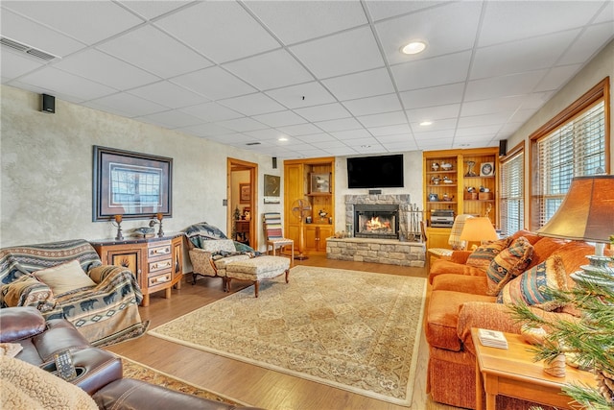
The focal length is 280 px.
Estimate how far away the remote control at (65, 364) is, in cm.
112.5
